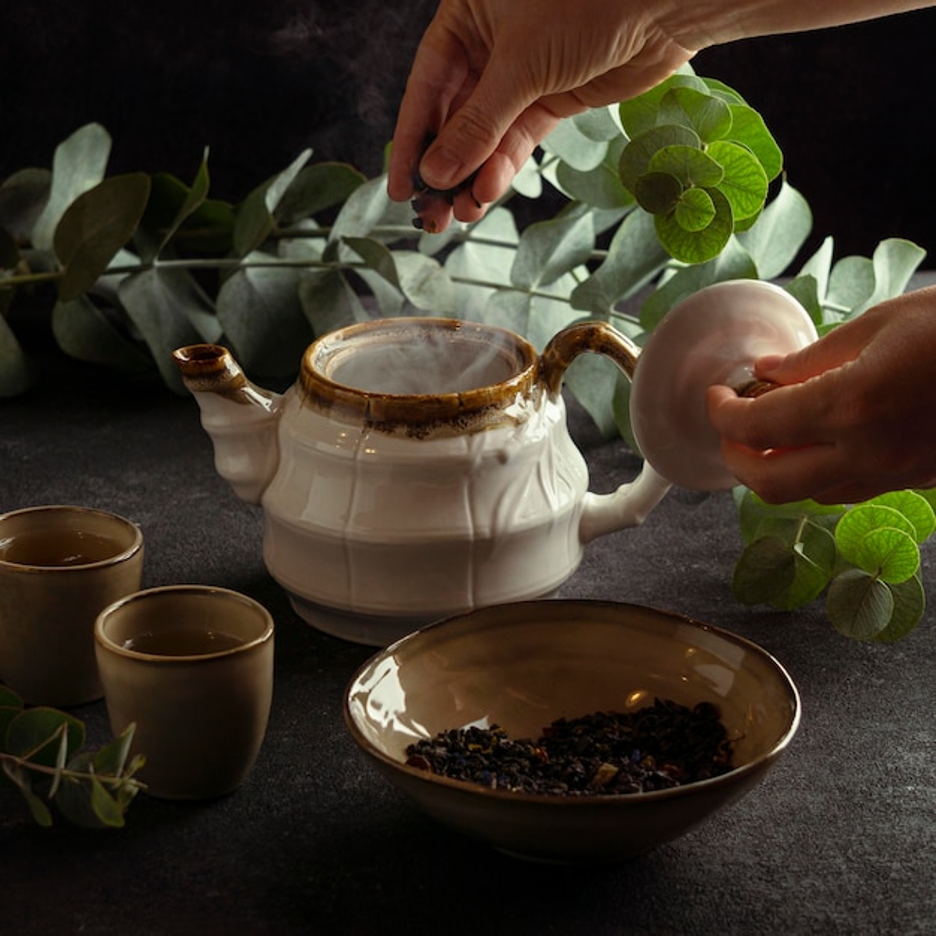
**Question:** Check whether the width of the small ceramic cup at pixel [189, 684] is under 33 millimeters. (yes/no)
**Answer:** no

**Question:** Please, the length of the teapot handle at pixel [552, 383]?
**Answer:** roughly 89 millimeters

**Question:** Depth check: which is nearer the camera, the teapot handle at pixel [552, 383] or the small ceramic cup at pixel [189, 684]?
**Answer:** the small ceramic cup

